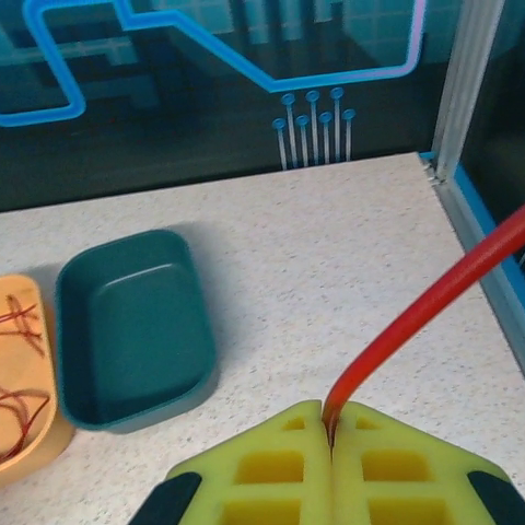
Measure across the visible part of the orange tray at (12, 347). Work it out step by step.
Real size ≈ 23.1 cm
Edges: (24, 276), (24, 476)
Size in pixels = 476 - 276 = 200 px
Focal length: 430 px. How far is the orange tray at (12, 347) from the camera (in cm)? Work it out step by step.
Depth = focal length * real size / size in pixels = 430 * 23.1 / 200 = 49.7 cm
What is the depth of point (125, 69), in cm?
55.4
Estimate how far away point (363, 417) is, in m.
0.083
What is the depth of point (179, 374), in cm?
50.9
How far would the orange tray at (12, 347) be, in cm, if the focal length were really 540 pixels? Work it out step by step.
Depth = focal length * real size / size in pixels = 540 * 23.1 / 200 = 62.4 cm
